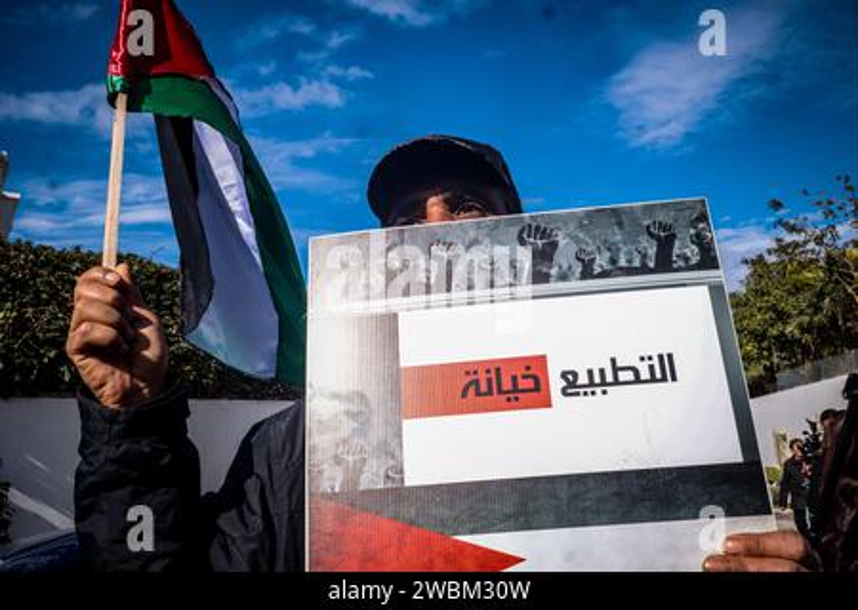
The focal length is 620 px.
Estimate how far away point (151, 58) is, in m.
0.68
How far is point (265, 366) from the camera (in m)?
0.81
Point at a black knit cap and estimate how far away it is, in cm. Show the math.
Pixel: (439, 170)
Endpoints: (370, 178), (508, 168)
Size in the image = sqrt((508 - 370)**2 + (178 - 168)**2) = 138 px
Physical size ~ 19.0 cm
Distance = focal length * physical size / size in the image = 620 * 19.0 / 138 = 85.4 cm
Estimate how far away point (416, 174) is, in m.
0.85
